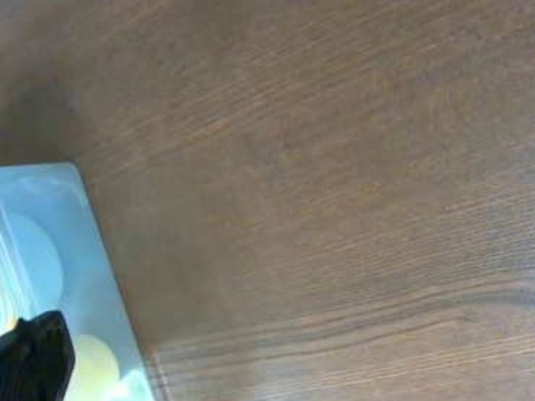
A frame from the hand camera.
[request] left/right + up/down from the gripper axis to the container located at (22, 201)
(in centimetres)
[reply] 19.3cm to the left, 8.8cm down
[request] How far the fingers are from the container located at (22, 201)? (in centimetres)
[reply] 30.0cm
